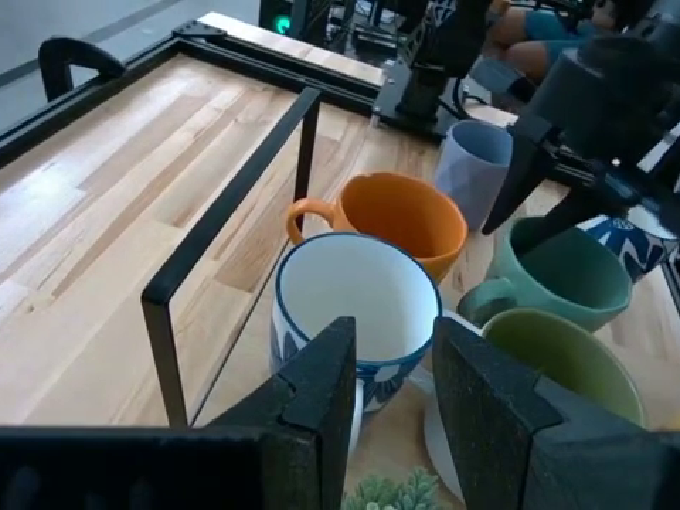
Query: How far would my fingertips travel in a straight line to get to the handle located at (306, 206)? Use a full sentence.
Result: The distance separating the handle located at (306, 206) from the fingertips is 0.209 m.
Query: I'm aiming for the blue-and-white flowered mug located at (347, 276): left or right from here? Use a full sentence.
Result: Horizontally, the blue-and-white flowered mug located at (347, 276) is offset from the gripper to the left.
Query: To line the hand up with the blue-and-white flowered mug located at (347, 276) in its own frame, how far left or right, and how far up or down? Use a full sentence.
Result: Move the gripper 0.016 m to the left and 0.038 m down.
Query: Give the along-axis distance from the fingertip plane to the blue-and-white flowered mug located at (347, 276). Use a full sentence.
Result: The forward offset of the blue-and-white flowered mug located at (347, 276) from the gripper's fingertips along the gripper's axis is 0.133 m.
